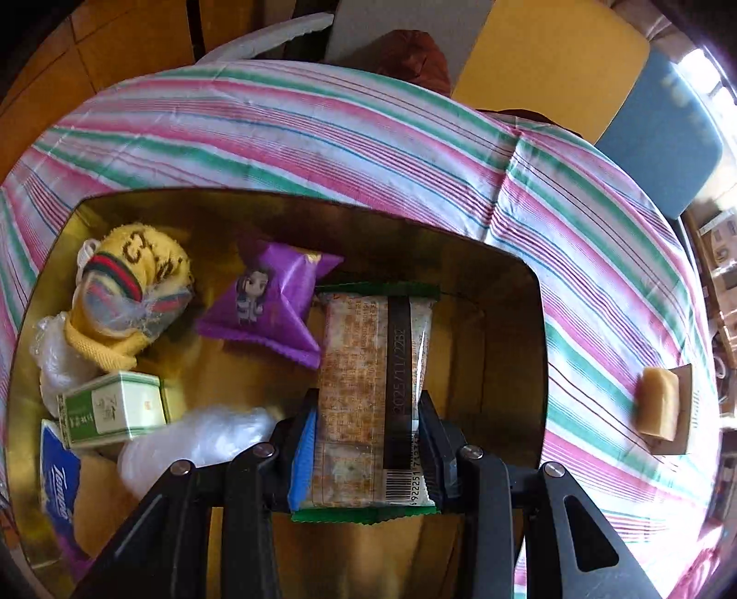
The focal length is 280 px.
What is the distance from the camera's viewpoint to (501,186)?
19.4cm

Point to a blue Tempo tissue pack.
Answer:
(57, 488)

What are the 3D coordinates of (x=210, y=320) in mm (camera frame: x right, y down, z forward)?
(-66, -1, 107)

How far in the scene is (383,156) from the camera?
0.187m

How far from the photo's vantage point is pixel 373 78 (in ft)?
0.694

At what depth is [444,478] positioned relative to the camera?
70 millimetres

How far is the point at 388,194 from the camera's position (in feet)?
0.575

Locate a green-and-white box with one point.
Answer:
(115, 407)

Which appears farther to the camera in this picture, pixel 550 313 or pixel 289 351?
pixel 550 313

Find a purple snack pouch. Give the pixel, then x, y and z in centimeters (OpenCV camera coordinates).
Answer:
(272, 300), at (-3.5, -0.8, 10.3)

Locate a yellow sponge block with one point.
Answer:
[658, 406]

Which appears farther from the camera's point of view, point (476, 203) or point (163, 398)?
point (476, 203)

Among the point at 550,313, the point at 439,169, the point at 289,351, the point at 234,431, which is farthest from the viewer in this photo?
the point at 439,169

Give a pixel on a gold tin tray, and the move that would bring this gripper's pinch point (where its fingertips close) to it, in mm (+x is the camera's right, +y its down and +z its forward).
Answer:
(488, 295), offset (61, -50, 6)

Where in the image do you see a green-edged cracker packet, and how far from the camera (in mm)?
[373, 368], 110 mm

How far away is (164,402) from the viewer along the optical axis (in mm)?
117

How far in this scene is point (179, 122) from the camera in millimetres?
184

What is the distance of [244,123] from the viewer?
0.186m

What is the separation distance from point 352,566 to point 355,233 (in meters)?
0.168

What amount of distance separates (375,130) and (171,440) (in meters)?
0.245

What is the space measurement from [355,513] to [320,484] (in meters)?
0.018

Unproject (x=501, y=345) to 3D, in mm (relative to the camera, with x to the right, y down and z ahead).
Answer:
(65, 11, 124)
